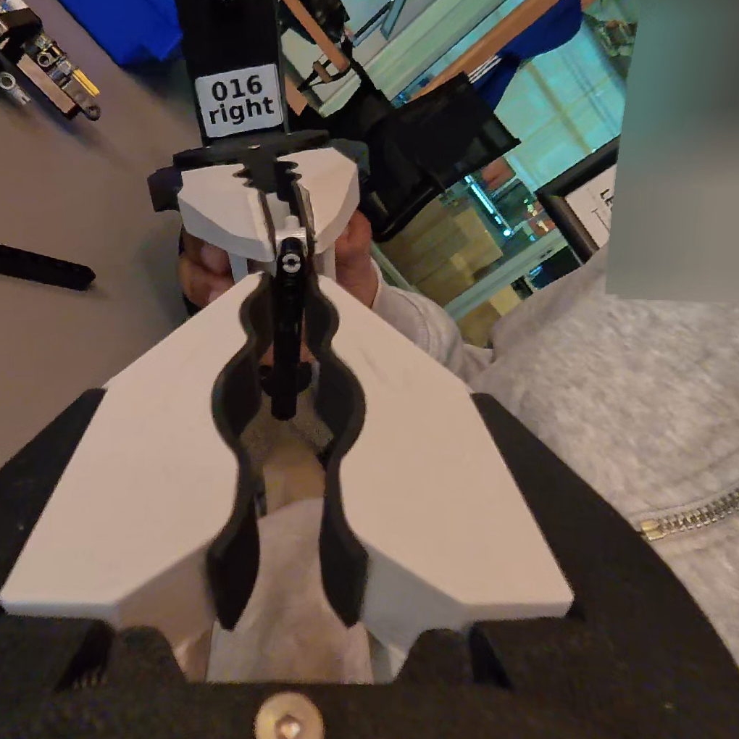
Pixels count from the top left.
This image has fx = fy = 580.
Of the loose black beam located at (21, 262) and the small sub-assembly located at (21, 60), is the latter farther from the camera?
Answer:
yes
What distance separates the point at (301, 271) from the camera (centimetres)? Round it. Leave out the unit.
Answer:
14
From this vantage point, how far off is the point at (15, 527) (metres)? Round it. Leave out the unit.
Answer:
0.07
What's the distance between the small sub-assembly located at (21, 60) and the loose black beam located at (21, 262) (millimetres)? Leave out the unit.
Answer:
141
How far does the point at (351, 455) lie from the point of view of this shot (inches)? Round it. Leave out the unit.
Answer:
3
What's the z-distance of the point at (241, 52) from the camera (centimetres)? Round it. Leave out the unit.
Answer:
25
